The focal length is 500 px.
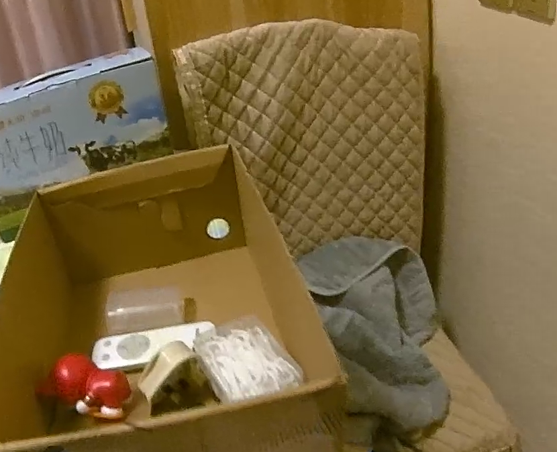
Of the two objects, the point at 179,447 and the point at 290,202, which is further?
the point at 290,202

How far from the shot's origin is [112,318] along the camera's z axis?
17.50 inches

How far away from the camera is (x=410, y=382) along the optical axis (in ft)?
2.436

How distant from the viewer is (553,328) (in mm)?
711

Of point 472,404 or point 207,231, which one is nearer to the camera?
point 207,231

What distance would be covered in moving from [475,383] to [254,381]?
59.3cm

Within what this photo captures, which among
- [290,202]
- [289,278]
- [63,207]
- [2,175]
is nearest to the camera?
[289,278]

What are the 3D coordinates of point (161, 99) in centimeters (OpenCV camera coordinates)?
(-15.1, -17.4, 64.8)

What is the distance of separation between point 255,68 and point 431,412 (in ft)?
1.945

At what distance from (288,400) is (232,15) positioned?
683mm

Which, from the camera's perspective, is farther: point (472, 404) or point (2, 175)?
point (472, 404)

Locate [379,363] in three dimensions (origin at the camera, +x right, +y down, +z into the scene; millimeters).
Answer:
(159, 207, 743)

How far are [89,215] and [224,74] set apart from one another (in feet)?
1.165

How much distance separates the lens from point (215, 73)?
746mm

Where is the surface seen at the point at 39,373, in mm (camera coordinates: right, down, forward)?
(-193, 114, 359)

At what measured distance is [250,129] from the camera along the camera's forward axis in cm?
79.4

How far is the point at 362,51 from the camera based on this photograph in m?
0.793

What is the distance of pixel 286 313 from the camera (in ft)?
1.234

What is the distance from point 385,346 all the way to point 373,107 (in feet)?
1.295

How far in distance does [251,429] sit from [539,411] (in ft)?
2.412

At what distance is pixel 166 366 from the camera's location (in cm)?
35.8

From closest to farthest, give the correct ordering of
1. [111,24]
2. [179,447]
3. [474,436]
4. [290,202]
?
[179,447] < [474,436] < [290,202] < [111,24]

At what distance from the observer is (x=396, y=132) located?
0.858 m
